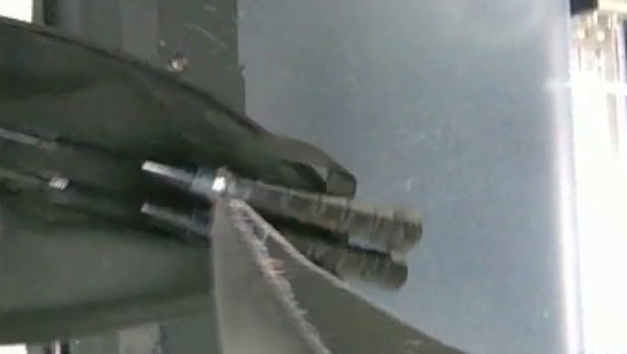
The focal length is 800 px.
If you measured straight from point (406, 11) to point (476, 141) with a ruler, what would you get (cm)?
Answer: about 12.8 centimeters
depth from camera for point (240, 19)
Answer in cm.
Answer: about 56.7 centimeters
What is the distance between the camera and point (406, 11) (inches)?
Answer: about 26.5 inches
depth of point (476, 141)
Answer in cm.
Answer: about 72.1 centimeters
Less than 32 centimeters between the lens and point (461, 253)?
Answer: no
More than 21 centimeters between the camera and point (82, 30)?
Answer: yes
